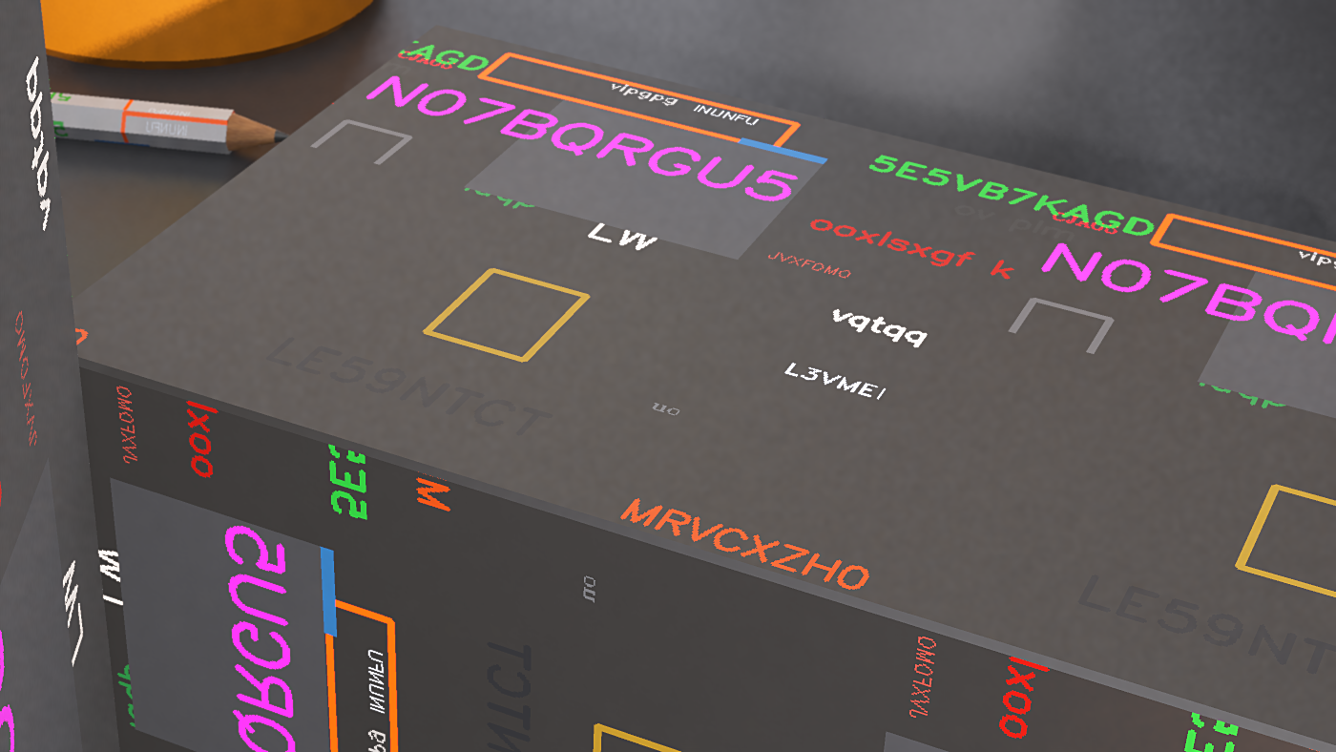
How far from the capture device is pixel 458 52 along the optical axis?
0.388 m

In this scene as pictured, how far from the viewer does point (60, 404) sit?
300 millimetres

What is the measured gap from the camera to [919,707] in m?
0.280

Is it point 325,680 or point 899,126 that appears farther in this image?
point 899,126

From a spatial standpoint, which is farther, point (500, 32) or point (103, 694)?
point (500, 32)

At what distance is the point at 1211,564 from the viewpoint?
284 millimetres

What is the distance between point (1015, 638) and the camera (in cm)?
27.2

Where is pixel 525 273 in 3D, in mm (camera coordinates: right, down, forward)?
(-19, -14, 333)

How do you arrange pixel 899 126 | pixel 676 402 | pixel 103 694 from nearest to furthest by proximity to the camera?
pixel 676 402
pixel 103 694
pixel 899 126

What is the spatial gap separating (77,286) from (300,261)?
0.168 m

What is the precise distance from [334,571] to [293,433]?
0.020 meters

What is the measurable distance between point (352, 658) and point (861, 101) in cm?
28.4

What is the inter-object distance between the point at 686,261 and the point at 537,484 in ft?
0.183

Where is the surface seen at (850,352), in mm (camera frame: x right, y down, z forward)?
(23, -3, 319)

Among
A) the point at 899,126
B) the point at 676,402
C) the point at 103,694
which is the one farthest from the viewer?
the point at 899,126

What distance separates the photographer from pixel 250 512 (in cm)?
31.1

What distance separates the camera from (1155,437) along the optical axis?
0.306 meters

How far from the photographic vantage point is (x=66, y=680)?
30.9 centimetres

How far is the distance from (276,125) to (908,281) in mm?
247

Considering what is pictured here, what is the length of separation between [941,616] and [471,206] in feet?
0.346

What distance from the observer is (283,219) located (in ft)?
1.123

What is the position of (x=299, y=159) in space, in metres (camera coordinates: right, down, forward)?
(-0.053, -0.031, 0.357)
